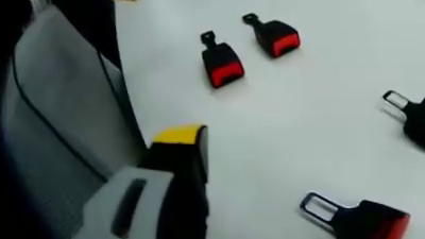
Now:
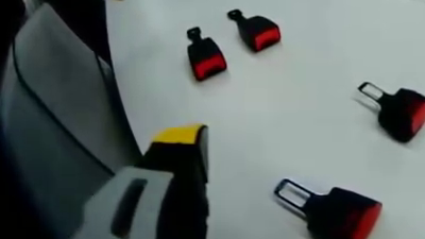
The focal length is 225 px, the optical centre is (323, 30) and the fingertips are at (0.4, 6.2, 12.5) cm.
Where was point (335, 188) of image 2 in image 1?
[364, 201]
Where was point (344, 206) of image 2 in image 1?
[373, 219]
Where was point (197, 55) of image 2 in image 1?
[212, 61]
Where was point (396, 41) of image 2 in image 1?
[416, 48]
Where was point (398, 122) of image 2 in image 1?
[424, 132]
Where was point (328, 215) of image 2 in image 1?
[356, 228]
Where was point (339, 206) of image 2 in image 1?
[367, 219]
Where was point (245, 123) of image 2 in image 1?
[267, 134]
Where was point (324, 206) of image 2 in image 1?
[352, 219]
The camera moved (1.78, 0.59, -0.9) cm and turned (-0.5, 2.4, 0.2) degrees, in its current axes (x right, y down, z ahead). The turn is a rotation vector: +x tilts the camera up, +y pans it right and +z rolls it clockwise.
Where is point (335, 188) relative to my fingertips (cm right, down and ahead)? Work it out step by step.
In image 1: (364, 201)
Lens distortion: too large to triangulate
Depth ≈ 15.0 cm
Right of the camera ≈ 1.0 cm
Down from the camera ≈ 12.9 cm
Offset = (right, down, depth) - fingertips = (1.0, 12.9, 15.0) - (0.4, 6.2, 12.5) = (0.6, 6.7, 2.5) cm
Would closing now pinch that exact spot? no
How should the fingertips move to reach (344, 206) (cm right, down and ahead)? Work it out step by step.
In image 1: (373, 219)
Lens distortion: too large to triangulate
Depth ≈ 13.2 cm
Right of the camera ≈ 1.6 cm
Down from the camera ≈ 13.5 cm
Offset = (right, down, depth) - fingertips = (1.6, 13.5, 13.2) - (0.4, 6.2, 12.5) = (1.2, 7.3, 0.7) cm
Would closing now pinch that exact spot? no
